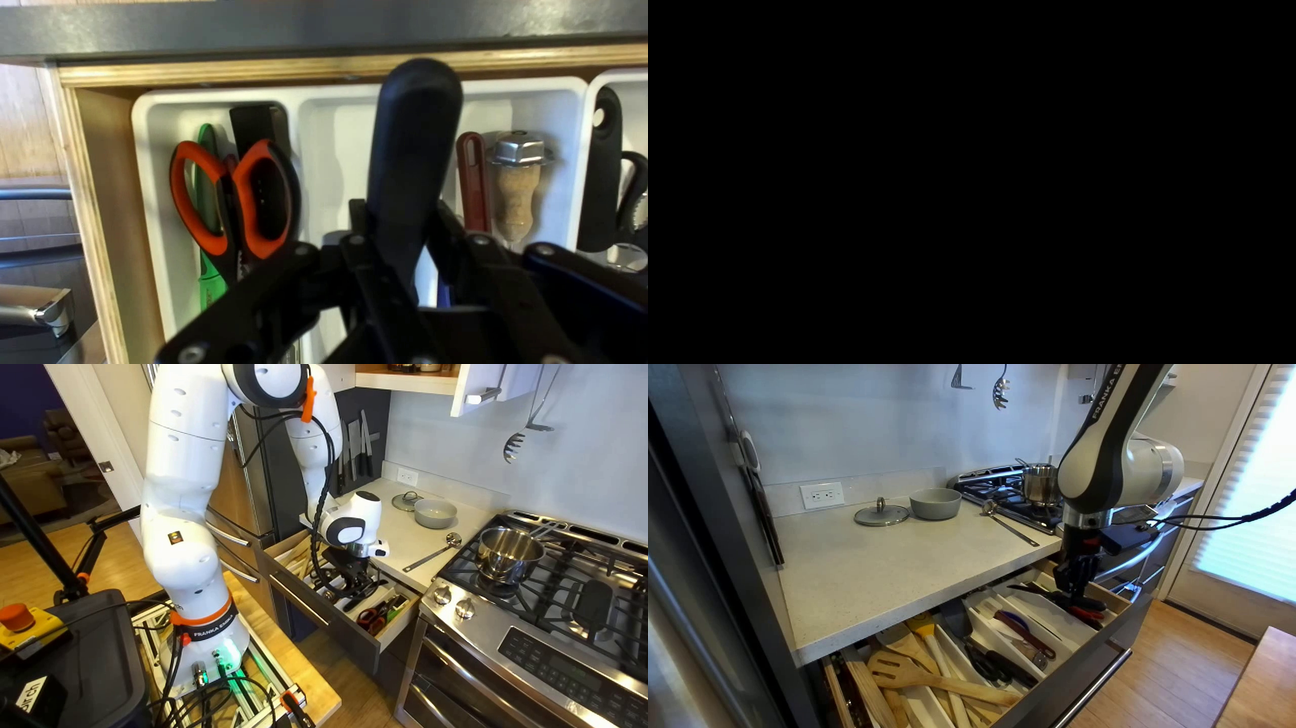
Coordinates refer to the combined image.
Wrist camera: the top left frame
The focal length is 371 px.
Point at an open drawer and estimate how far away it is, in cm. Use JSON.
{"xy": [119, 202], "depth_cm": 21.6}
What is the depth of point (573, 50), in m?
0.182
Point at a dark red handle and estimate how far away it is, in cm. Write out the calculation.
Location: (473, 187)
Edges: (460, 183), (485, 180)
Apparent span = sqrt((485 - 460)**2 + (183 - 180)**2) = 25 px
Physical span ~ 1.8 cm
Distance = focal length * physical span / apparent span = 371 * 1.8 / 25 = 26.7 cm
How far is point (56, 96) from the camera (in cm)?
18.1
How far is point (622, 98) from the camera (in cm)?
27.1
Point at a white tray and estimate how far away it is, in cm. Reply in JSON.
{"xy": [334, 93], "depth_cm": 22.7}
